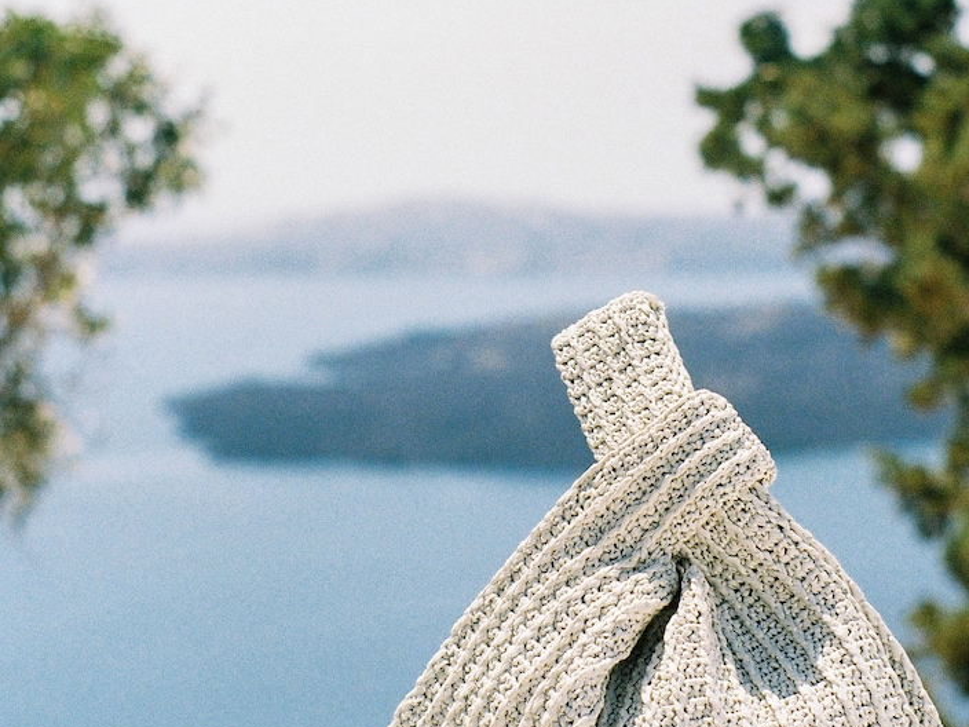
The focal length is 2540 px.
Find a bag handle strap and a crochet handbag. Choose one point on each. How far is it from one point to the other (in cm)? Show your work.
Bag handle strap: at (621, 369), depth: about 130.2 cm
Crochet handbag: at (673, 643), depth: about 121.8 cm
Offset across the image: about 13.5 cm
Depth offset = 130.2 - 121.8 = 8.4 cm
Straight-line distance = sqrt(offset across the image^2 + depth offset^2) = sqrt(13.5^2 + 8.4^2) = 15.9 cm
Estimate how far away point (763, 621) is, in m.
1.248
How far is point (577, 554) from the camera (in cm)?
125.9
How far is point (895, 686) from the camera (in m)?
1.220
